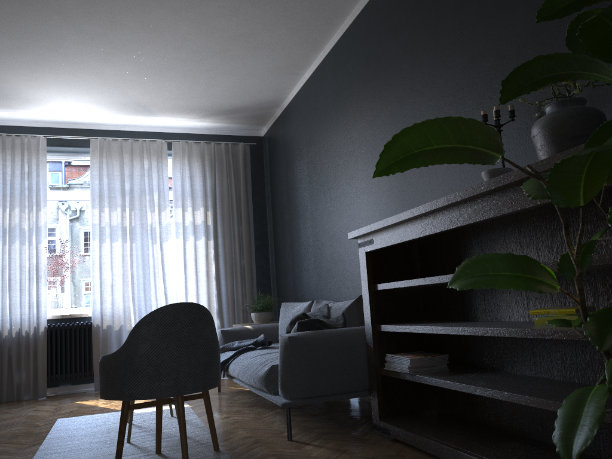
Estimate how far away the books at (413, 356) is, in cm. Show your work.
Endpoints: (385, 355), (448, 355)
Actual size ≈ 33.7 cm
Apparent size = 448 - 385 = 63 px
Focal length ≈ 530 px
Distance from the camera = focal length · actual size / apparent size = 530 · 33.7 / 63 = 283.5 cm
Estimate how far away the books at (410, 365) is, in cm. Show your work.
Endpoints: (386, 362), (446, 363)
Actual size ≈ 32.6 cm
Apparent size = √((446 - 386)² + (363 - 362)²) = 60 px
Distance from the camera = focal length · actual size / apparent size = 530 · 32.6 / 60 = 288.0 cm
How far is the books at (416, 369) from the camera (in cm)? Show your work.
Endpoints: (384, 368), (448, 368)
Actual size ≈ 34.1 cm
Apparent size = 448 - 384 = 64 px
Distance from the camera = focal length · actual size / apparent size = 530 · 34.1 / 64 = 282.4 cm
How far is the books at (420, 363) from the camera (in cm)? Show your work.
Endpoints: (386, 363), (447, 362)
Actual size ≈ 33.1 cm
Apparent size = √((447 - 386)² + (363 - 362)²) = 61 px
Distance from the camera = focal length · actual size / apparent size = 530 · 33.1 / 61 = 287.6 cm
